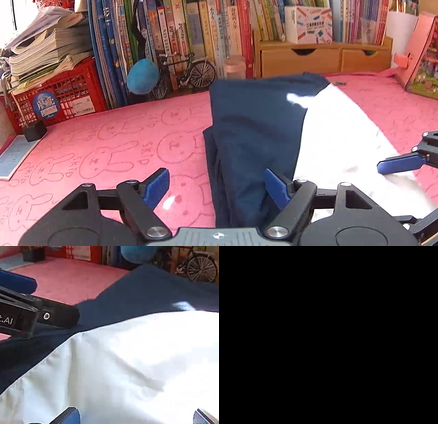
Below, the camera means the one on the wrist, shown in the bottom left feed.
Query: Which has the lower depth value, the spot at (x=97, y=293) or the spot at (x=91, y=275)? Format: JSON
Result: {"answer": "spot at (x=97, y=293)"}
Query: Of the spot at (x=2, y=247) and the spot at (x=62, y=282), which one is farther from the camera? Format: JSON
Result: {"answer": "spot at (x=2, y=247)"}
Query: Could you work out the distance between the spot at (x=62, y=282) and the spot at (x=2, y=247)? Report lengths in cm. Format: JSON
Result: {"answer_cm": 39.9}
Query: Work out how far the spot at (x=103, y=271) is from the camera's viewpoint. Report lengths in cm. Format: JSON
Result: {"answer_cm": 56.8}
